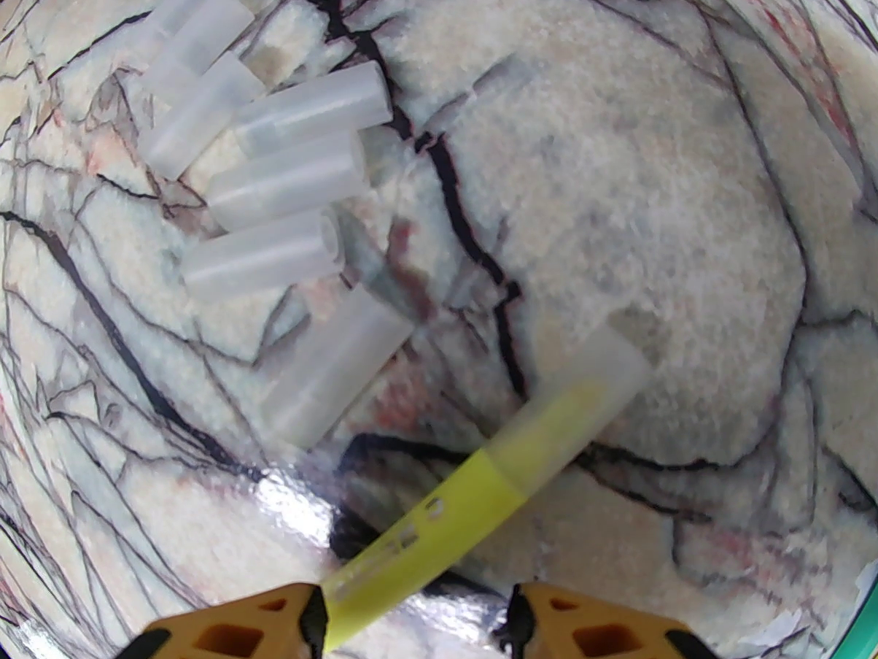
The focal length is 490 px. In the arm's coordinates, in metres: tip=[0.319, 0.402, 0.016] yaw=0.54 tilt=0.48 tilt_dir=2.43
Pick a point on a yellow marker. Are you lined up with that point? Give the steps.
Yellow marker: at (467, 501)
Going straight down, the gripper lands at: (433, 563)
Offset right in the picture ≈ 0.007 m
Offset up in the picture ≈ 0.015 m
Picture right, in the arm's axes = (cos(yaw), sin(yaw)) = (cos(0.54), sin(0.54)) = (0.858, 0.514)
Picture up, in the arm's axes = (-sin(yaw), cos(yaw)) = (-0.514, 0.858)
Move = offset right * picture right + offset up * picture up = 0.007 * (0.858, 0.514) + 0.015 * (-0.514, 0.858) = (-0.002, 0.016) m
Goal = tip + move = (0.319, 0.402) + (-0.002, 0.016) = (0.317, 0.418) m
Length of the move = sqrt((-0.002)^2 + 0.016^2) = 0.016 m
Lined up (within 0.02 m)? 0.016 < 0.02, so yes
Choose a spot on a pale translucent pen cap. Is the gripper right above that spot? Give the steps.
Pale translucent pen cap: at (593, 379)
Going straight down, the gripper lands at: (433, 563)
Offset right in the picture ≈ 0.032 m
Offset up in the picture ≈ 0.038 m
Picture right, in the arm's axes = (cos(yaw), sin(yaw)) = (cos(0.54), sin(0.54)) = (0.858, 0.514)
Picture up, in the arm's axes = (-sin(yaw), cos(yaw)) = (-0.514, 0.858)
Move = offset right * picture right + offset up * picture up = 0.032 * (0.858, 0.514) + 0.038 * (-0.514, 0.858) = (0.008, 0.049) m
Goal = tip + move = (0.319, 0.402) + (0.008, 0.049) = (0.327, 0.451) m
Length of the move = sqrt(0.008^2 + 0.049^2) = 0.050 m
Lined up (within 0.02 m)? 0.050 >= 0.02, so no
